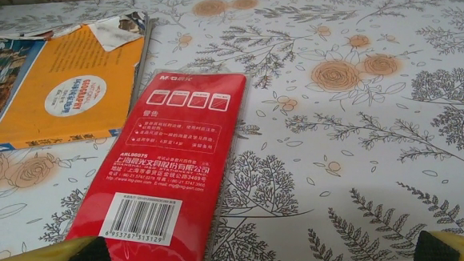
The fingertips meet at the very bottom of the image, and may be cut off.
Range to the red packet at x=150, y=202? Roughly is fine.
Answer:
184mm
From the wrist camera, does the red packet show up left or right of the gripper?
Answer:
left
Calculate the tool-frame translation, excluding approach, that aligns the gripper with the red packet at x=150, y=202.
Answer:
left by 65mm, then down by 44mm
